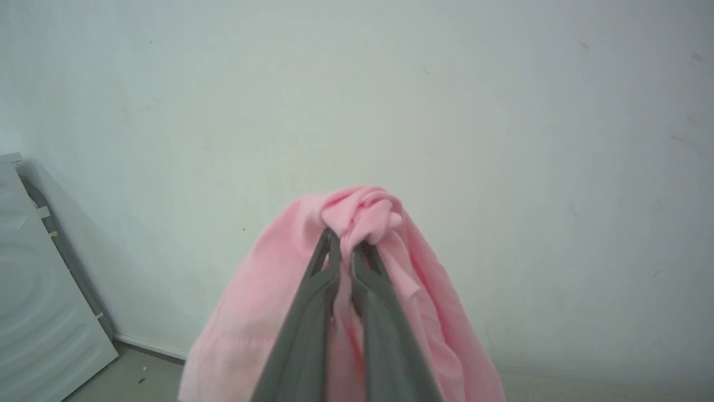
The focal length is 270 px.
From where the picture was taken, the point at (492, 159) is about 43.4 centimeters away.
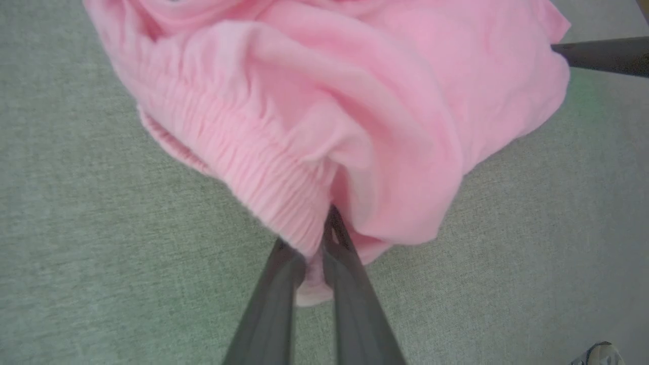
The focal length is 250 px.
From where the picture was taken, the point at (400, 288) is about 15.2 centimeters away.
